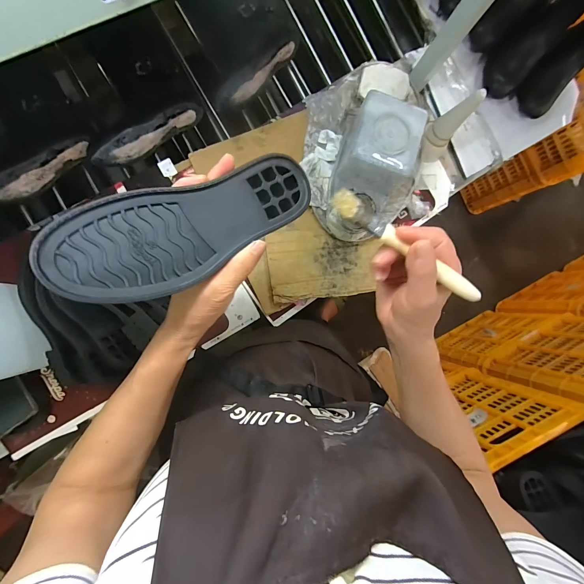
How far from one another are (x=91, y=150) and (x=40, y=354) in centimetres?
34.6

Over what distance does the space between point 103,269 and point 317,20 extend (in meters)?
0.720

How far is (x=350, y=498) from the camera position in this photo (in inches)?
6.42

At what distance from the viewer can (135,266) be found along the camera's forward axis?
0.229 metres

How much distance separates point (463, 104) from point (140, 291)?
579 mm

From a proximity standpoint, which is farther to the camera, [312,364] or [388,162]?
[388,162]

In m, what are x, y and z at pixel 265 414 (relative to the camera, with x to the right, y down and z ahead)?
(-0.022, 0.101, 0.246)

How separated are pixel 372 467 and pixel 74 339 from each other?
17.86 inches

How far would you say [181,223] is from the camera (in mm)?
246

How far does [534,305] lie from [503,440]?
855mm

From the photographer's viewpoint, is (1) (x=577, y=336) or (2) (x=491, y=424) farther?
(1) (x=577, y=336)

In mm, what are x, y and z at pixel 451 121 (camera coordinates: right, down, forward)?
(280, -300, 523)

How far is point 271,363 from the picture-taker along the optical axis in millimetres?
375

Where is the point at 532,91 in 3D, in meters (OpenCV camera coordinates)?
(0.496, -0.413, 0.614)

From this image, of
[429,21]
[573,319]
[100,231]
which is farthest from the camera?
[573,319]

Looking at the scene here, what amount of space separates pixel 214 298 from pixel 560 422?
0.803 m

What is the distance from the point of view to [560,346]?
3.001 ft

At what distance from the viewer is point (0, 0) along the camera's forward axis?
0.240 m

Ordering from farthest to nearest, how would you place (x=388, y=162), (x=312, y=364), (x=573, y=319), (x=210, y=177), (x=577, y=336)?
1. (x=573, y=319)
2. (x=577, y=336)
3. (x=388, y=162)
4. (x=312, y=364)
5. (x=210, y=177)

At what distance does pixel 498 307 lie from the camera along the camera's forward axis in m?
1.402

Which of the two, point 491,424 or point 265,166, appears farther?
point 491,424

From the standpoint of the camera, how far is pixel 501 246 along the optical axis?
137.9 centimetres

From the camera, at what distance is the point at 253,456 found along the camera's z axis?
0.691ft
